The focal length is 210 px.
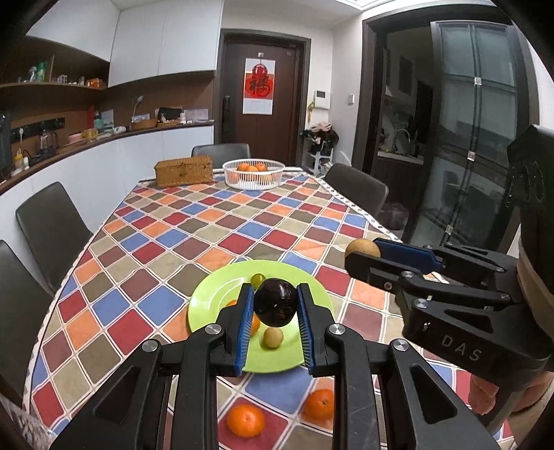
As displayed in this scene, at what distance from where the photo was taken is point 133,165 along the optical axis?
152.0 cm

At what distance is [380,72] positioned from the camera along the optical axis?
1.313 metres

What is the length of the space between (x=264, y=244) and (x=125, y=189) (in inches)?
70.84

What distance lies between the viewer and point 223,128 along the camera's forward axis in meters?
2.018

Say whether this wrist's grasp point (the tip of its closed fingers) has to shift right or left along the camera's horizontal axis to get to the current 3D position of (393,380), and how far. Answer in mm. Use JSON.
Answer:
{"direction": "right", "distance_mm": 42}

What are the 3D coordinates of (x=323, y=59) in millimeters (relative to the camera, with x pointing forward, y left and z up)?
(1701, -542, 1942)

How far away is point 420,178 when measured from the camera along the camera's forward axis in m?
1.175

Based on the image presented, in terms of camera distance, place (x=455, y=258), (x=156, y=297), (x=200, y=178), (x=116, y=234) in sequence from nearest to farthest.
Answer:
1. (x=455, y=258)
2. (x=156, y=297)
3. (x=116, y=234)
4. (x=200, y=178)

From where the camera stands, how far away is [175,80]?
142.6 cm

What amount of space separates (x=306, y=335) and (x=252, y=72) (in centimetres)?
246.7

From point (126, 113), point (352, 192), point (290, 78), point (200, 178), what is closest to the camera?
point (352, 192)

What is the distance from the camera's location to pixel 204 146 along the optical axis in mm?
1143

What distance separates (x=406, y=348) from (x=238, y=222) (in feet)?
1.740

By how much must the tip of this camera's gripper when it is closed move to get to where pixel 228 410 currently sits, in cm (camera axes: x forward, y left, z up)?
(4.8, 5.2, -16.5)

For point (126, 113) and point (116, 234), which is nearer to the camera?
point (116, 234)

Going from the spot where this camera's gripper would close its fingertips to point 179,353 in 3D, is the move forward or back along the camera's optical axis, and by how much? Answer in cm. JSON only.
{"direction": "back", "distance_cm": 6.3}

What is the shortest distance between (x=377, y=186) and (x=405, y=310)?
26.81 inches

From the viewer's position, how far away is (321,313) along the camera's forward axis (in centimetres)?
9.1

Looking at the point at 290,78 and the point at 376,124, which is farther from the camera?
the point at 290,78

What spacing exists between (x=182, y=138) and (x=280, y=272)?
1697mm

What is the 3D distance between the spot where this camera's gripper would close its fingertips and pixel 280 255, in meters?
0.317

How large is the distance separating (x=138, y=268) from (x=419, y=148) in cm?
346.8

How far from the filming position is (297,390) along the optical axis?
0.207 metres

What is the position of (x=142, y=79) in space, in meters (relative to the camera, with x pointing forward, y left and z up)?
(1.162, 1.105, 1.307)

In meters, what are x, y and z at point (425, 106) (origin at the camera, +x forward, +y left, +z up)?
(2.002, -2.109, 1.797)

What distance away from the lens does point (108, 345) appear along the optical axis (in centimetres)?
21.4

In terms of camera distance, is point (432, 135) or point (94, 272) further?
point (432, 135)
